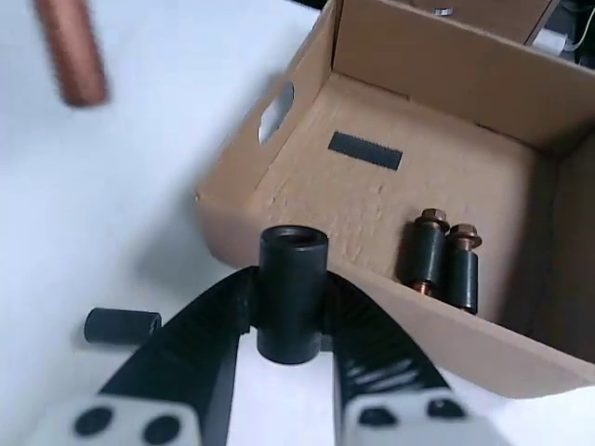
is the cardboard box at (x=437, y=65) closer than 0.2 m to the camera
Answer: No.
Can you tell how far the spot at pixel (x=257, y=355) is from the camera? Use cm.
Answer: Its depth is about 22.0 cm.
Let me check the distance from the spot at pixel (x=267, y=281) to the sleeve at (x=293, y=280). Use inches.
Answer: The distance is about 0.3 in.
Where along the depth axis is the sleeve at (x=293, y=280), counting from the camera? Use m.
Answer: 0.124 m.
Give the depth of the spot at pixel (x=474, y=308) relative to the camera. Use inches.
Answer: It's 8.8 in away.
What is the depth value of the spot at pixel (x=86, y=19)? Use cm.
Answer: Somewhere near 7.2 cm.
